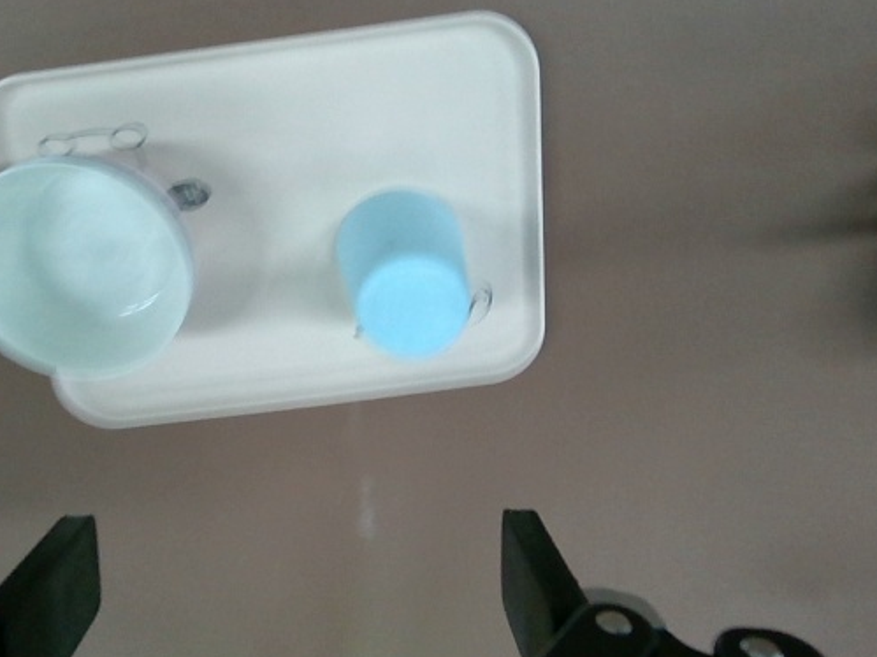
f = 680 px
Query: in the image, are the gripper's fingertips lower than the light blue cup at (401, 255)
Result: yes
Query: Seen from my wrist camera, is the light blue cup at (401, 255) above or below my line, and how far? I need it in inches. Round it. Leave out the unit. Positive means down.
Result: -2
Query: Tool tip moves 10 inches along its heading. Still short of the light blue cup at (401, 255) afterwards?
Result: no
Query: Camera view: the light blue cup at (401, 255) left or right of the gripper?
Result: right
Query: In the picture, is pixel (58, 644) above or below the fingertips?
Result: below
